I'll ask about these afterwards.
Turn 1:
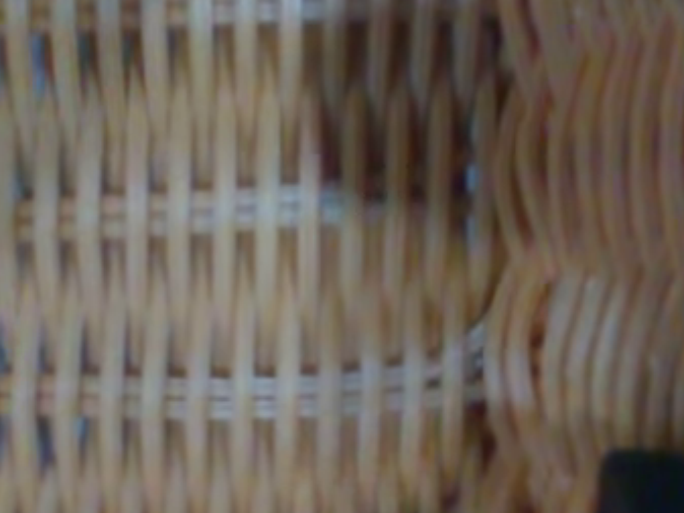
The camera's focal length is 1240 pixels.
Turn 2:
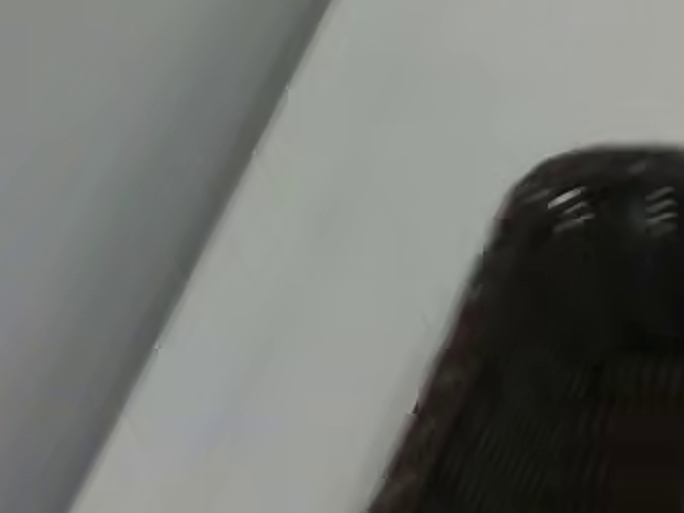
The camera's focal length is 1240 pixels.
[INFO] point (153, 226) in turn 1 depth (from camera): 15.7 centimetres.
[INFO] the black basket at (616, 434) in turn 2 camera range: 49.8 centimetres.
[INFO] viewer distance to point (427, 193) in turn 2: 61.1 centimetres.
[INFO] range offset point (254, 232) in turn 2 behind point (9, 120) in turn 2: 8.9 centimetres.
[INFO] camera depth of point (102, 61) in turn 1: 15.5 centimetres.
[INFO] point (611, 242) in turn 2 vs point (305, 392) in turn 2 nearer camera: Point (611, 242) in turn 2.
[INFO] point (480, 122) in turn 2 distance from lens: 61.4 centimetres.
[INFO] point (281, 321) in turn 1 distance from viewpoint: 15.6 centimetres.
